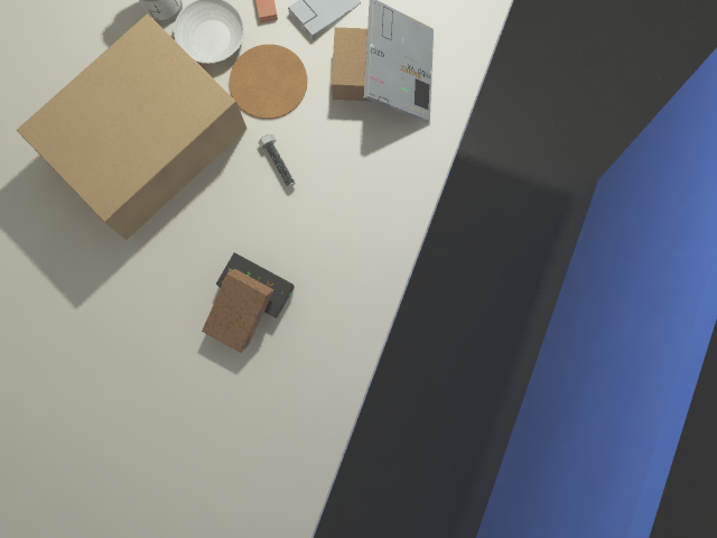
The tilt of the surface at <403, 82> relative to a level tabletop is 44 deg.
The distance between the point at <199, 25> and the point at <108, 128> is 8.3 inches.
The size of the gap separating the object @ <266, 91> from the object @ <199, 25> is 0.4 inches.
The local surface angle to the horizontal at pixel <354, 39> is 0 deg.
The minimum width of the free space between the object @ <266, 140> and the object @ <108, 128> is 1.0 inches.
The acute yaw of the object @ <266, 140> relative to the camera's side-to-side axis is 61 deg.
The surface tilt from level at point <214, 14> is 38 deg.
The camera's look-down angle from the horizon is 79 deg.
